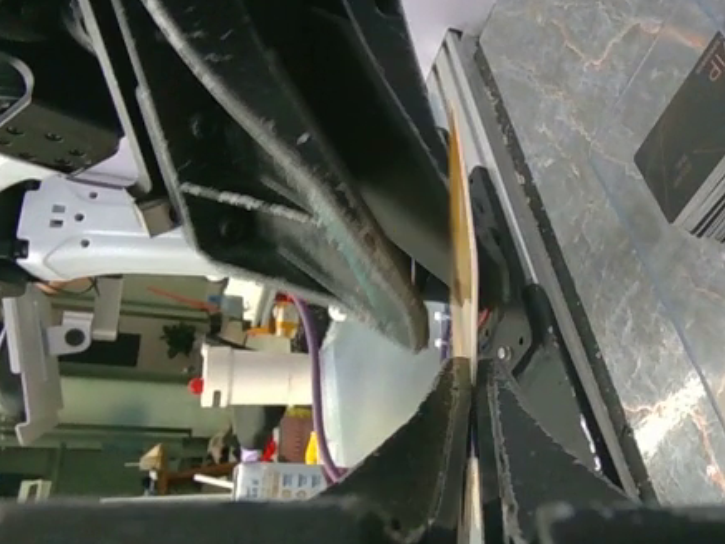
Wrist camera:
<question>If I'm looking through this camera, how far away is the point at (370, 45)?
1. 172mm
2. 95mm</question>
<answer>1. 172mm</answer>
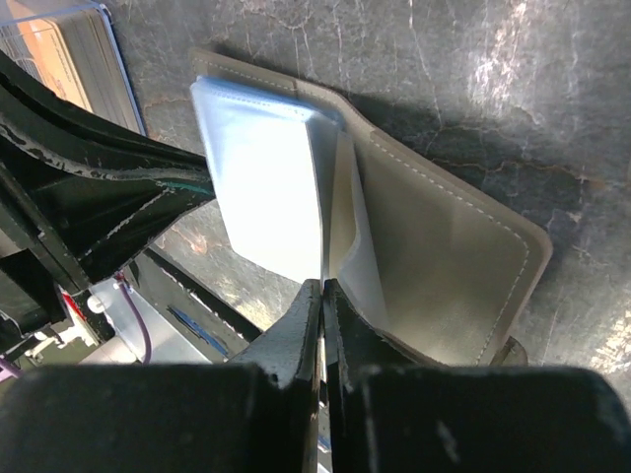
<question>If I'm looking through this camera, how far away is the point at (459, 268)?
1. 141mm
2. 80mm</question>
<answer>1. 141mm</answer>
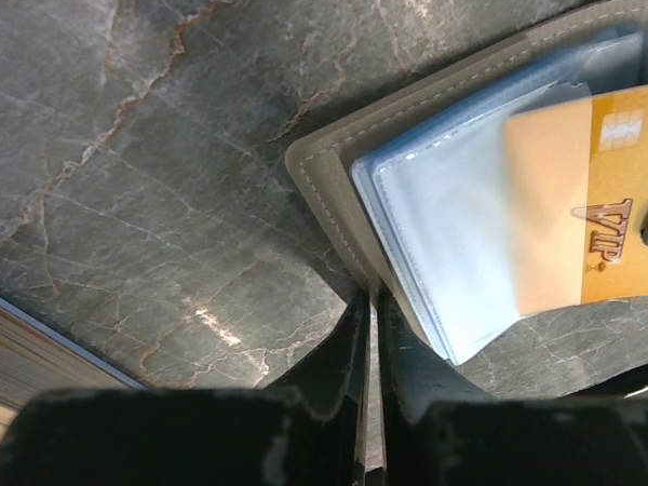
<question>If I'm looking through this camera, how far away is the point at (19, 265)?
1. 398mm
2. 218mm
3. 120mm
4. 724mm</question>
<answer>3. 120mm</answer>
